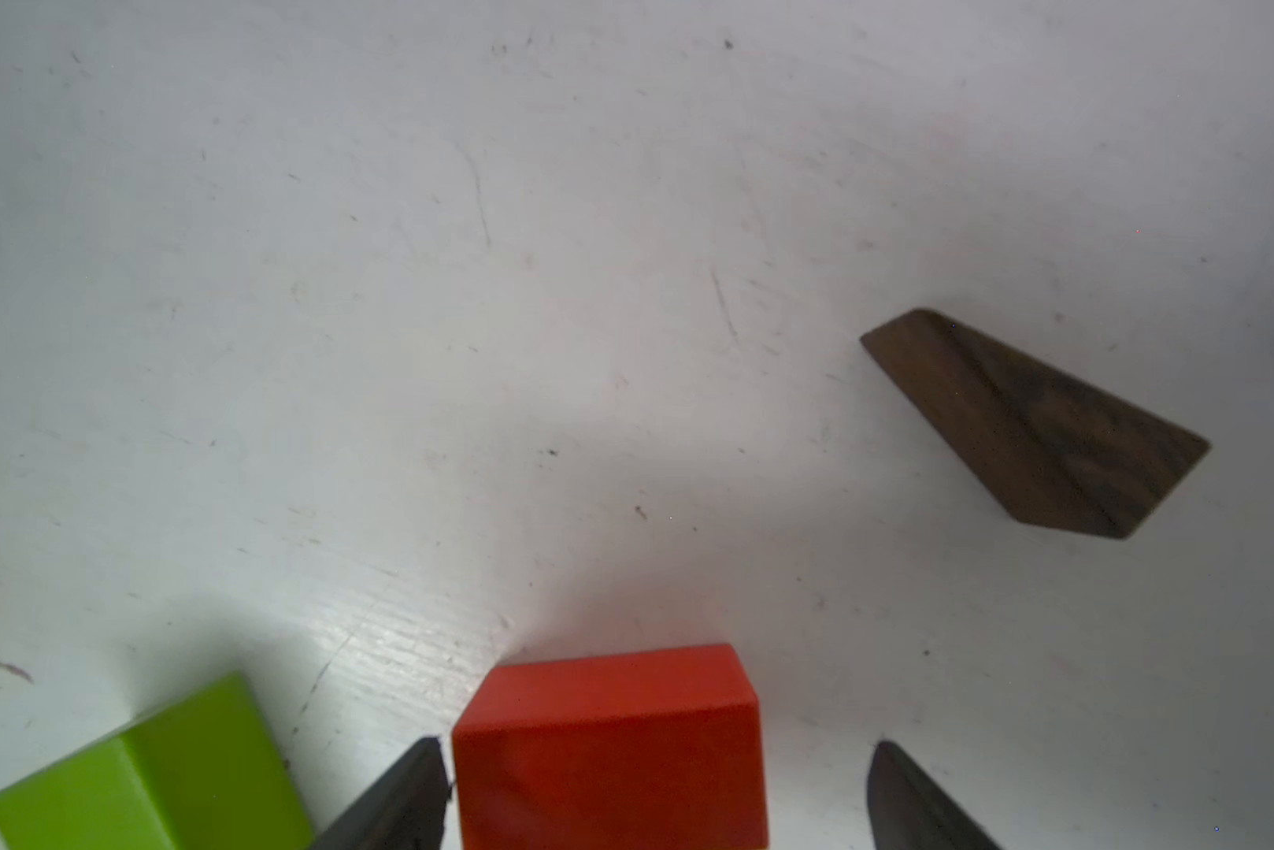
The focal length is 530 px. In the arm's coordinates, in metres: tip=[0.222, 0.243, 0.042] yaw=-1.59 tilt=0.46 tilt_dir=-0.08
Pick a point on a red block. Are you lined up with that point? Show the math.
Red block: pixel (605, 753)
Going straight down, the gripper lands at: (647, 766)
Error right in the image: about -0.008 m
Error up in the image: about 0.003 m
Image right, in the arm's axes = (cos(yaw), sin(yaw)) = (cos(-1.59), sin(-1.59)) = (-0.019, -1.000)
Image up, in the arm's axes = (-sin(yaw), cos(yaw)) = (1.000, -0.019)
Move = error right * image right + error up * image up = -0.008 * (-0.019, -1.000) + 0.003 * (1.000, -0.019) = (0.003, 0.008) m
Target = tip + move = (0.222, 0.243) + (0.003, 0.008) = (0.225, 0.251) m
Distance to move = sqrt(0.003^2 + 0.008^2) = 0.009 m
Lined up (within 0.02 m)? 0.009 < 0.02, so yes
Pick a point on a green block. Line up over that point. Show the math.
Green block: pixel (160, 825)
Going straight down, the gripper lands at: (647, 766)
Error right in the image: about -0.095 m
Error up in the image: about -0.015 m
Image right, in the arm's axes = (cos(yaw), sin(yaw)) = (cos(-1.59), sin(-1.59)) = (-0.019, -1.000)
Image up, in the arm's axes = (-sin(yaw), cos(yaw)) = (1.000, -0.019)
Move = error right * image right + error up * image up = -0.095 * (-0.019, -1.000) + (-0.015) * (1.000, -0.019) = (-0.013, 0.095) m
Target = tip + move = (0.222, 0.243) + (-0.013, 0.095) = (0.209, 0.338) m
Distance to move = sqrt((-0.013)^2 + 0.095^2) = 0.096 m
Lined up already (within 0.02 m)? 0.096 >= 0.02, so no
